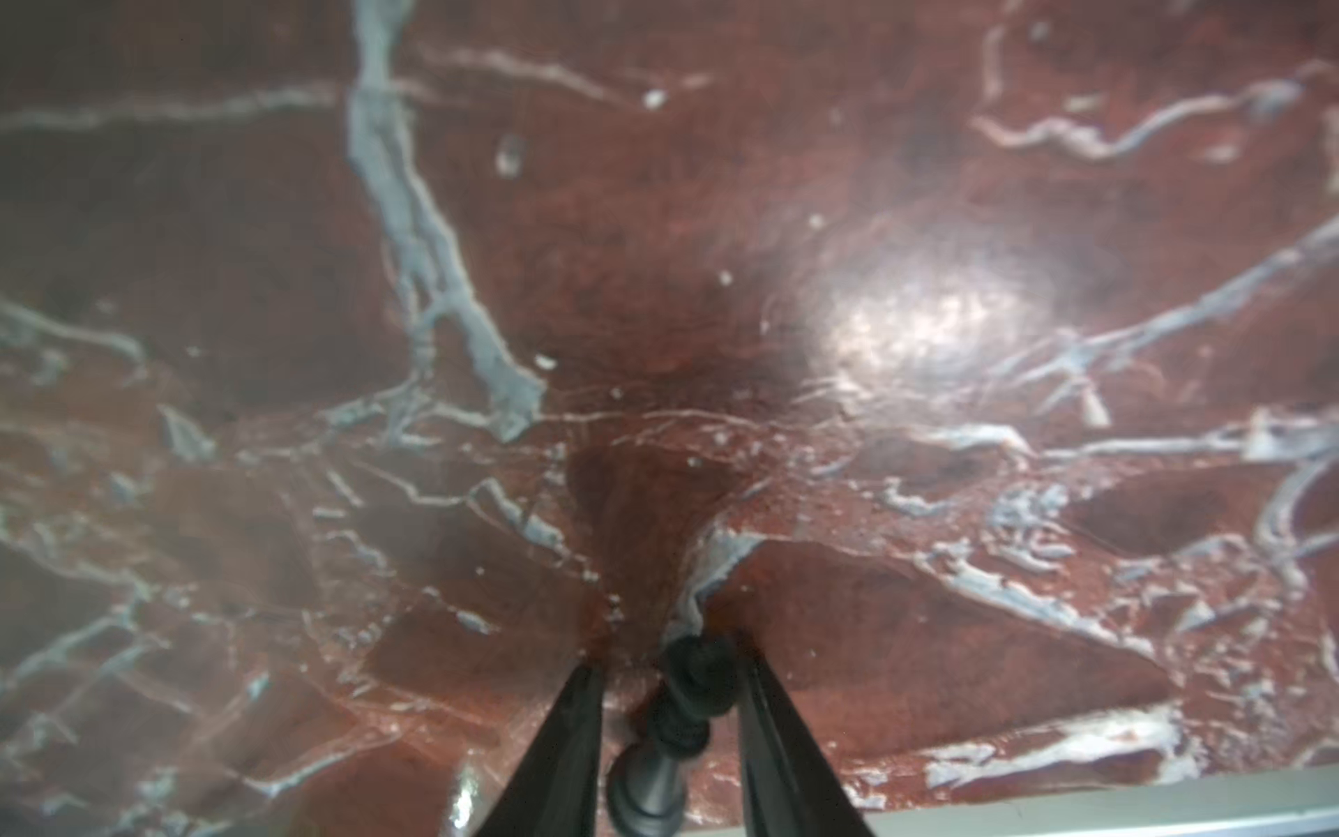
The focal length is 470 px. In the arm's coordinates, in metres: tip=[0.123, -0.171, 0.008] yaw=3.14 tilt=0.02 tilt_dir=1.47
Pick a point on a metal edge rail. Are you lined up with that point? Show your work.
Metal edge rail: at (1086, 804)
Going straight down, the gripper lands at: (669, 681)
Offset right in the image ≈ 0.104 m
Offset up in the image ≈ -0.046 m
Image right, in the arm's axes = (cos(yaw), sin(yaw)) = (cos(3.14), sin(3.14)) = (-1.000, 0.002)
Image up, in the arm's axes = (-sin(yaw), cos(yaw)) = (-0.002, -1.000)
Move = offset right × image right + offset up × image up = 0.104 × (-1.000, 0.002) + (-0.046) × (-0.002, -1.000) = (-0.104, 0.046) m
Target = tip + move = (0.123, -0.171) + (-0.104, 0.046) = (0.019, -0.125) m
Length of the move = √((-0.104)² + 0.046²) = 0.114 m
Lined up (within 0.02 m)? 0.114 ≥ 0.02, so no
